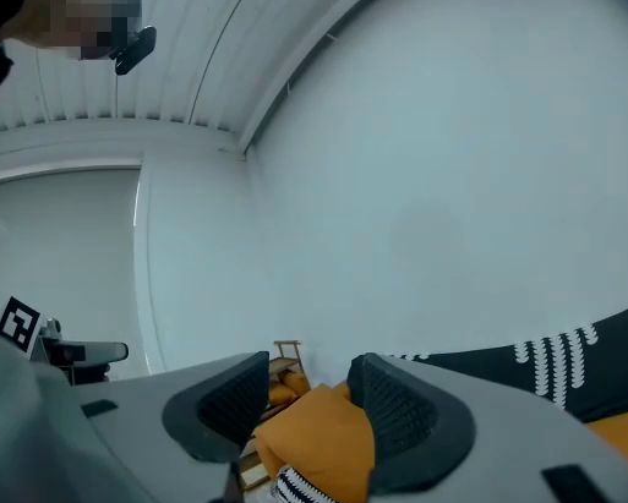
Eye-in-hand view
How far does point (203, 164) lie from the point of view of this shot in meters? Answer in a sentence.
The camera is 1.52m from point (203, 164).
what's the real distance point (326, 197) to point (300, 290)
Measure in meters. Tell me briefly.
0.64m
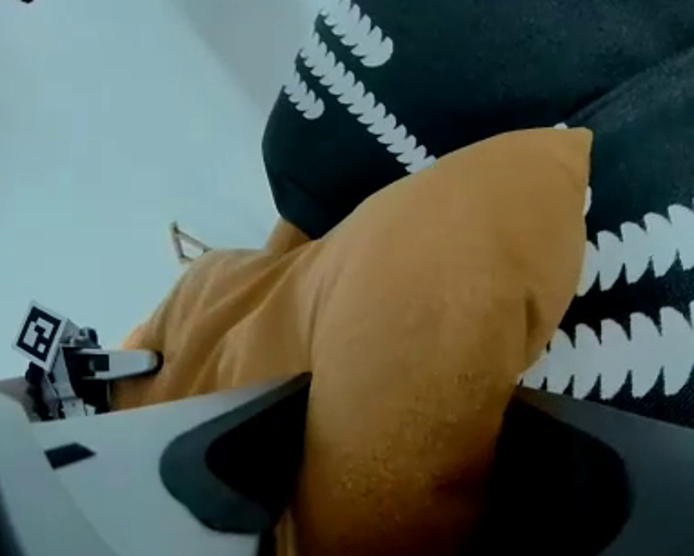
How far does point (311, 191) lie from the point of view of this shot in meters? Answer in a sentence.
The camera is 0.48m from point (311, 191).
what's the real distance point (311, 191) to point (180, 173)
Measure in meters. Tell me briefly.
0.55m
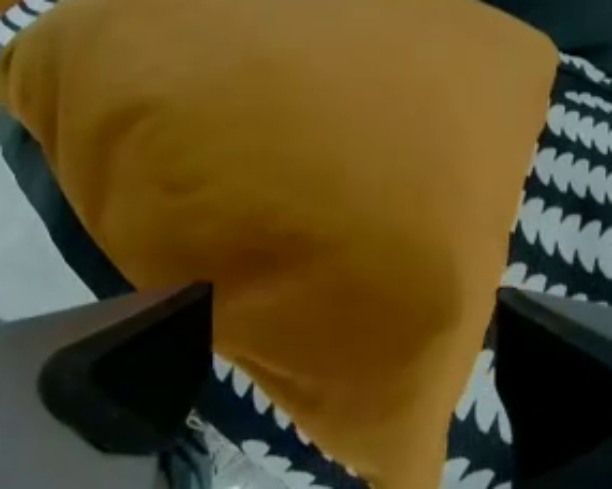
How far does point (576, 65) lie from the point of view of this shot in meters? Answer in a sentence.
The camera is 0.29m from point (576, 65).
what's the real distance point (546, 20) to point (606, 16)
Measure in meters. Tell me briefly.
0.08m
